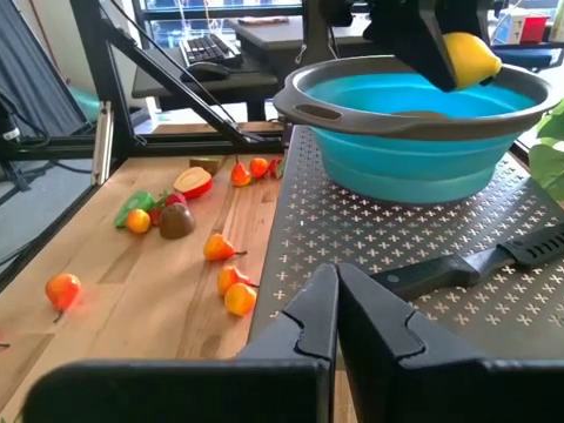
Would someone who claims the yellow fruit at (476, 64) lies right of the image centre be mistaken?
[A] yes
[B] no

[B] no

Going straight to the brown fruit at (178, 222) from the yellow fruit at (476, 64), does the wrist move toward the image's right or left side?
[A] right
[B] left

[B] left

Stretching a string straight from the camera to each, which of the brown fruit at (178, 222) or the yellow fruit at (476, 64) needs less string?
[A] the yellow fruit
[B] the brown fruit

[A] the yellow fruit

